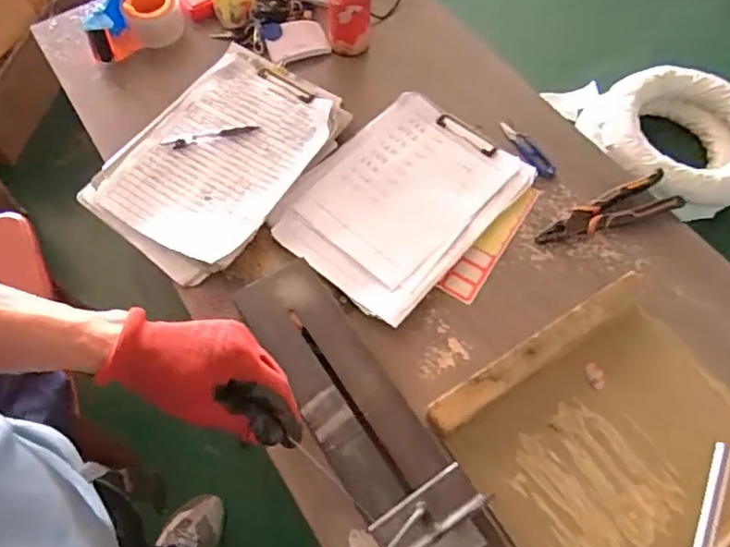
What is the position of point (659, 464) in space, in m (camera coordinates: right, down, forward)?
(0.295, 0.192, 0.653)

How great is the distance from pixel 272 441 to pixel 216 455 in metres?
0.873

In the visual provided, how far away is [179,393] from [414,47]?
2.293 feet

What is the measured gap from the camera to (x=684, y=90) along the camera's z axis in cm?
147.0

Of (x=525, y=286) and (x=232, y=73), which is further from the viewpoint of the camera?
(x=232, y=73)

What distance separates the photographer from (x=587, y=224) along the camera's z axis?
774 mm

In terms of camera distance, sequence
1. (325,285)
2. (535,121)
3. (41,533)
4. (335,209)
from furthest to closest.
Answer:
(535,121) → (335,209) → (325,285) → (41,533)

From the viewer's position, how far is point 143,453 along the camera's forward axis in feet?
3.822

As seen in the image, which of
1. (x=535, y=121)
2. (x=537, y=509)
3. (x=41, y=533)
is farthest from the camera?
(x=535, y=121)

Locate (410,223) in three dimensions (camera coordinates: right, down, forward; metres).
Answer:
(0.055, -0.066, 0.771)

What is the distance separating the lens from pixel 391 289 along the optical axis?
0.723 metres

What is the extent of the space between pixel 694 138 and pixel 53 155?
1.629 metres

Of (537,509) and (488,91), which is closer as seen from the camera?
(537,509)

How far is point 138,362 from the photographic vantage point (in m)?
0.407

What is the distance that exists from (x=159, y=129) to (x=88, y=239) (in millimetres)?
950

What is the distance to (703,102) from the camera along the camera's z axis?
4.817 feet

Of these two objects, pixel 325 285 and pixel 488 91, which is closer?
pixel 325 285

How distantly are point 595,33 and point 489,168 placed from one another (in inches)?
46.95

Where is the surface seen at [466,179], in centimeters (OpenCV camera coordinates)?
(13.1, -12.7, 80.2)

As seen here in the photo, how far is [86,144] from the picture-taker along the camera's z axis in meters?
1.552

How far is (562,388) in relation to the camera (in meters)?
0.681

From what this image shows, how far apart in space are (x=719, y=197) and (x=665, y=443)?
3.099ft

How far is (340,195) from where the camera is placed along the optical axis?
79.6 cm
